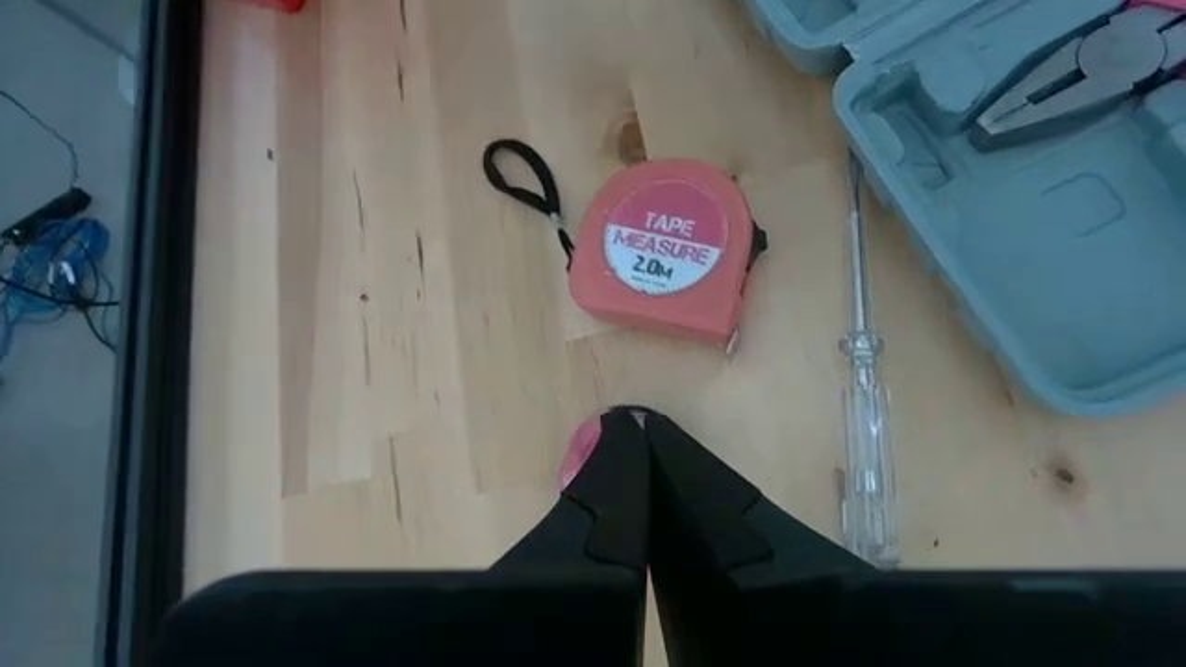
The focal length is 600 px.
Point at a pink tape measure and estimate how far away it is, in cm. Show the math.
Location: (662, 254)
Edge pixels: (596, 314), (634, 166)
Size in the image = √((634 − 596)² + (314 − 166)²) = 153 px
Real size ≈ 5.3 cm
Depth = focal length × real size / size in the image = 600 × 5.3 / 153 = 20.8 cm
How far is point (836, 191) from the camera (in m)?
0.205
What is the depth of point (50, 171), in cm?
175.8
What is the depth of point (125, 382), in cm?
26.2
